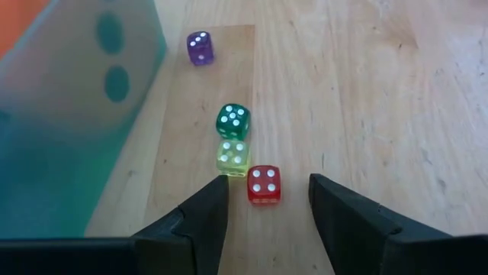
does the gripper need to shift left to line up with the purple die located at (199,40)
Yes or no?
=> Yes.
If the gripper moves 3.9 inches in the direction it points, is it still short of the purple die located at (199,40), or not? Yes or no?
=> No.
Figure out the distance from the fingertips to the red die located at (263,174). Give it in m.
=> Around 0.010 metres.
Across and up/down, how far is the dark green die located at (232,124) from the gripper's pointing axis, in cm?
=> 1.6 centimetres to the left, 2.3 centimetres up.
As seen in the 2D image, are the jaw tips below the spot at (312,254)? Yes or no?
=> No.
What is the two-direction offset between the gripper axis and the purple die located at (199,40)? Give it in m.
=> 0.036 metres to the left, 0.060 metres up.
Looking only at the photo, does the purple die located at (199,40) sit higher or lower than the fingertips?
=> Higher.
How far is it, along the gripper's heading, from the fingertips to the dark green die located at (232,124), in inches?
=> Around 0.5 inches.
